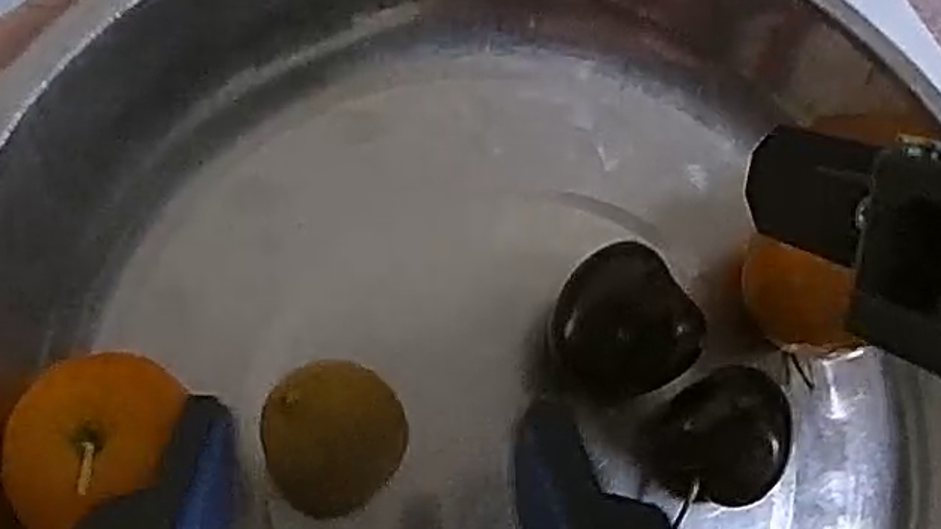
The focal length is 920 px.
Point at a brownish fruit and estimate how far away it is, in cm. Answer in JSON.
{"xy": [328, 424], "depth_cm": 15.1}
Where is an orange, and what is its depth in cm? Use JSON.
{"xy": [95, 418], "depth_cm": 13.5}
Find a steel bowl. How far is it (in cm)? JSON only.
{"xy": [361, 114], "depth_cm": 19.2}
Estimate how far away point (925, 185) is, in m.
0.070
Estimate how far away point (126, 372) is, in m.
0.142
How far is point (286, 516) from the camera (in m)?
0.157
